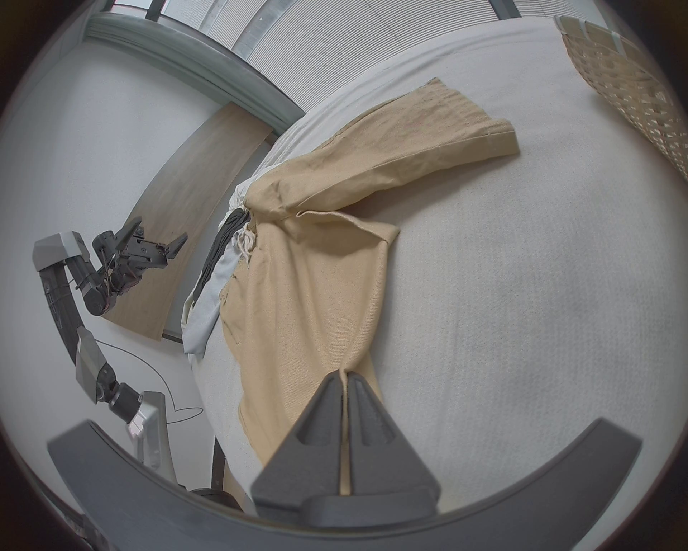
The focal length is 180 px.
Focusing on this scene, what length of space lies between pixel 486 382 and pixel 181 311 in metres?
1.10

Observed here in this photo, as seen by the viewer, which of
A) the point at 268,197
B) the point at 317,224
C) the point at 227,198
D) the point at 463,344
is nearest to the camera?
the point at 463,344

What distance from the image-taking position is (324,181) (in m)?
0.14

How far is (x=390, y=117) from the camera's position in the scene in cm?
18.6

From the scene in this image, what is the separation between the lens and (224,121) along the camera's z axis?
0.86m

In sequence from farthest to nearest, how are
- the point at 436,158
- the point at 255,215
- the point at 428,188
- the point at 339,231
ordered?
the point at 255,215
the point at 339,231
the point at 428,188
the point at 436,158

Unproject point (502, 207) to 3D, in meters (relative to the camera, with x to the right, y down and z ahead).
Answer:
(0.090, -0.039, 0.083)

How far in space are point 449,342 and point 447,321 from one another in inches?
0.43

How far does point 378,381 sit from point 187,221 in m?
1.11

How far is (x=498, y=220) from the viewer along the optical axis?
82 mm

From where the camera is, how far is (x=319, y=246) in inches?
6.63

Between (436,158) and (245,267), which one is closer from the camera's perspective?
(436,158)

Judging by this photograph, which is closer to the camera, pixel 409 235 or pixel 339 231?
pixel 409 235

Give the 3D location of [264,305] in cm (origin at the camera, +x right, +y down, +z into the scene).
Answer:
(-7.0, 2.5, 15.7)

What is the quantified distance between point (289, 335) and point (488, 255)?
0.13 m

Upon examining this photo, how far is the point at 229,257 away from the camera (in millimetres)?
421

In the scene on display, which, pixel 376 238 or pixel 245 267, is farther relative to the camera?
pixel 245 267

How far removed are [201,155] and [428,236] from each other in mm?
1286

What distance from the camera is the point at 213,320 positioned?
363mm

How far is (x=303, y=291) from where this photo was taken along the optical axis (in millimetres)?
147

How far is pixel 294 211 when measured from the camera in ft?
0.50

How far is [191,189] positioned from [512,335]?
1.23 metres

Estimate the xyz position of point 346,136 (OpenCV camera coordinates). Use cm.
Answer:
(0.4, -19.6, 22.5)
